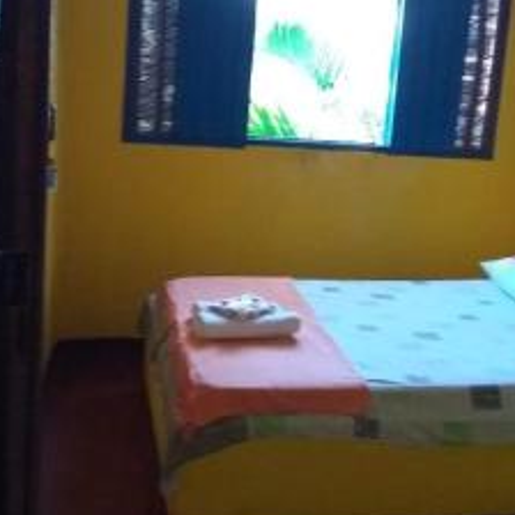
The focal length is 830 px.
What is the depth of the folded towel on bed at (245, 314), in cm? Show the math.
Edge pixels: (189, 317), (300, 317)
Actual span: about 37.4 cm
Apparent span = 300 - 189 = 111 px
Depth = focal length * actual span / apparent span = 830 * 37.4 / 111 = 279.7 cm
